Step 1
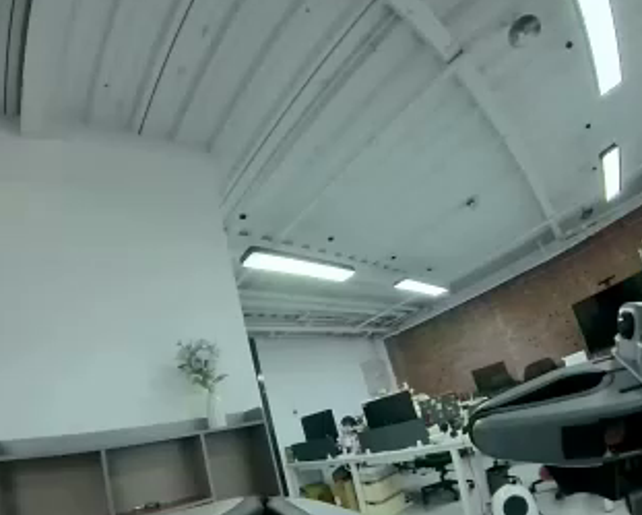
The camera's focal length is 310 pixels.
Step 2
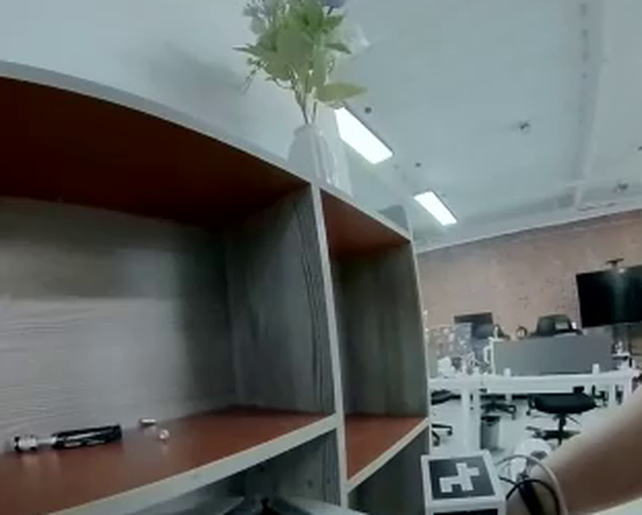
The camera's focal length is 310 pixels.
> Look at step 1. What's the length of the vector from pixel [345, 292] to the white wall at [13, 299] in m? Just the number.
4.05
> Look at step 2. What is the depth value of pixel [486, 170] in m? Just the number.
3.87
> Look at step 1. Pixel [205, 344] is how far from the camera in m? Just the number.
1.02
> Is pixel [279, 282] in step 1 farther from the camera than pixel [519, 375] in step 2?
yes
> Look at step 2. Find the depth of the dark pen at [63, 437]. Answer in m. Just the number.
0.16
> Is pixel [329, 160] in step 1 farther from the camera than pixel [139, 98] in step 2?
yes
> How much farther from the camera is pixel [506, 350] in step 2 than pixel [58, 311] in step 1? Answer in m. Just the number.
1.42
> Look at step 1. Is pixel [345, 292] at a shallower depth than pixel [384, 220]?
no
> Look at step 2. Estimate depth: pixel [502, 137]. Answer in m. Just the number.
3.22
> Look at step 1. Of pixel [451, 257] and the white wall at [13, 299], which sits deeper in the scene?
pixel [451, 257]
